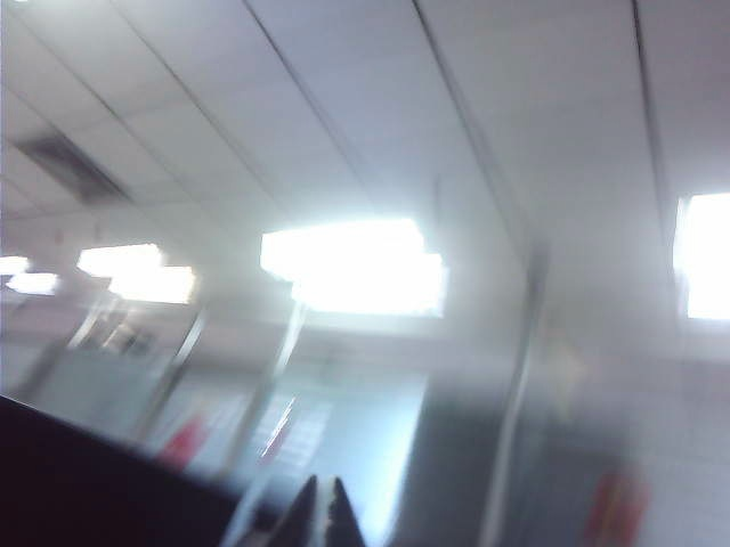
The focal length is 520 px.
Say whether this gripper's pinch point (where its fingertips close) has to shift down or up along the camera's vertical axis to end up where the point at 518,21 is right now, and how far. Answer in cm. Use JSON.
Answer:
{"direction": "up", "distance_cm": 69.0}

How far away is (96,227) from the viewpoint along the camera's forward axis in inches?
120.49

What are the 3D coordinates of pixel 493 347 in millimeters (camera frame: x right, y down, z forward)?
(540, 329, 2357)

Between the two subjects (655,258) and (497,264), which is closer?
(655,258)

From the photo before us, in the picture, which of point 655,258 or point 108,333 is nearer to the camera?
point 655,258

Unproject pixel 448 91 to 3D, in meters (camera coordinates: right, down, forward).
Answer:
(0.223, -0.553, 1.564)

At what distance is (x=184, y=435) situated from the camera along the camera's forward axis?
3.076 metres

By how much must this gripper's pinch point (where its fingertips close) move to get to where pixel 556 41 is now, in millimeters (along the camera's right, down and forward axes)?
(479, -643, 1253)

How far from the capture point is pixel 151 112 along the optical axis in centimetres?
208.2

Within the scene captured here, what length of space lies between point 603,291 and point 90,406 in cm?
322.9

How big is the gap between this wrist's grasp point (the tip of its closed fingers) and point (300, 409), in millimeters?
2720

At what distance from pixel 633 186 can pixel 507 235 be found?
1.617 feet

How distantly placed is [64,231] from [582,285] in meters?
3.011

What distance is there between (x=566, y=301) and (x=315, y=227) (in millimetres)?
1140

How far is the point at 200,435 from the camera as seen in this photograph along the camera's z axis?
3.013m

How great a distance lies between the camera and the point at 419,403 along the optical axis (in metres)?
2.375

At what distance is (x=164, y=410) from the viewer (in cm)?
323.2

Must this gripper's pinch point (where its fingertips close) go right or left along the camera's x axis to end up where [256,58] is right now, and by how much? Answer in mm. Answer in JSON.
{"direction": "left", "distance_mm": 378}

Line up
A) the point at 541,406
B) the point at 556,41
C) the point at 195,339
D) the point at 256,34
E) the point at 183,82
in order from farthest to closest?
the point at 195,339 > the point at 541,406 > the point at 183,82 > the point at 256,34 > the point at 556,41

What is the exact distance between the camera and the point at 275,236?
99.45 inches

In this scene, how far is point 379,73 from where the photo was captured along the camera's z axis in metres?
1.591

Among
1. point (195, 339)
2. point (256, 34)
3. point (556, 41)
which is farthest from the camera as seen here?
point (195, 339)

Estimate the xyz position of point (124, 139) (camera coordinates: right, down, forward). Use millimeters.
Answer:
(-1095, -594, 2283)

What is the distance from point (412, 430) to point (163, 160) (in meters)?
1.635

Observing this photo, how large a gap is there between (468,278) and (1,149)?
2.477 meters

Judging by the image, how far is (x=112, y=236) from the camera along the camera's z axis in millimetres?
3090

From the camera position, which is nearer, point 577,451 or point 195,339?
point 577,451
